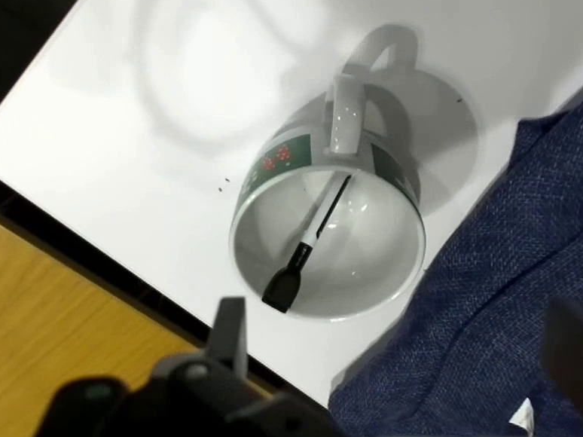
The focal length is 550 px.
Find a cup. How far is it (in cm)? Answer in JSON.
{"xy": [363, 266], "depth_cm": 38.3}
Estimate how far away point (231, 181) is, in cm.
40.5
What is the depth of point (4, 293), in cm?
47.4
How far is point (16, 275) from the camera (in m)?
0.461
